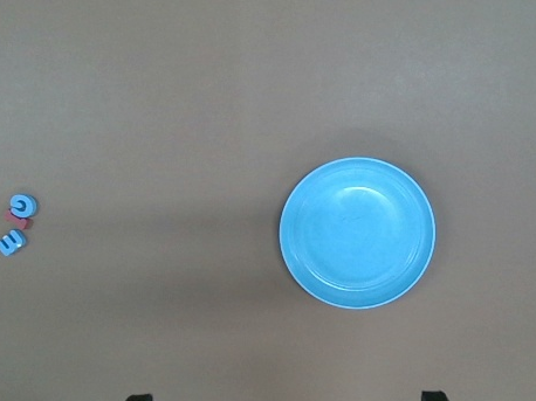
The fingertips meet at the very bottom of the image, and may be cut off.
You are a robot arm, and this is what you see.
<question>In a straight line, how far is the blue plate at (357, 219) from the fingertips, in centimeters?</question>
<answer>I estimate 43.8 centimeters.</answer>
